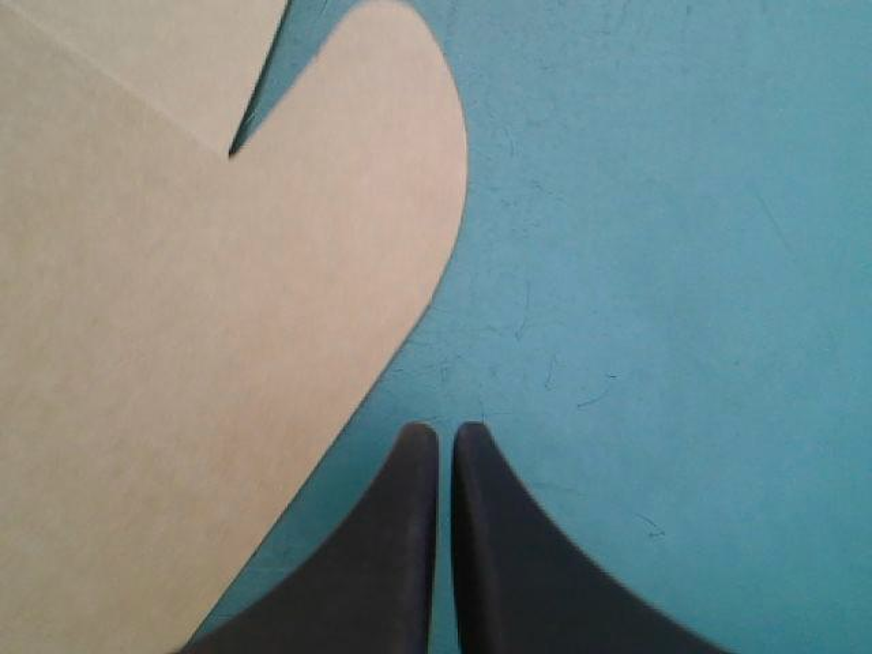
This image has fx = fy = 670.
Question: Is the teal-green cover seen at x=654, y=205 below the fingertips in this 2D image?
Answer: no

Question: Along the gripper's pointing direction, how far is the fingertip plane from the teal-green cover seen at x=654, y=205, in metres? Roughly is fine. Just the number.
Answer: 0.19

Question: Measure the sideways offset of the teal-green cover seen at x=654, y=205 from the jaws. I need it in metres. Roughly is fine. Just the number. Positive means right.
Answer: 0.10

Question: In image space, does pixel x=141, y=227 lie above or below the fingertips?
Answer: above

